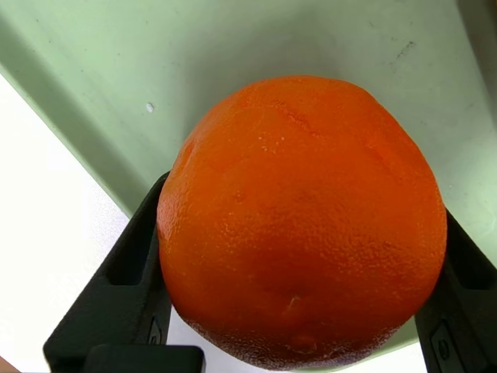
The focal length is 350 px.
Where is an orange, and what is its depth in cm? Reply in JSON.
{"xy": [303, 224], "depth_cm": 6.6}
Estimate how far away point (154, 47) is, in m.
0.12
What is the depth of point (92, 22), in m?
0.11
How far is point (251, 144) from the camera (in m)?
0.07
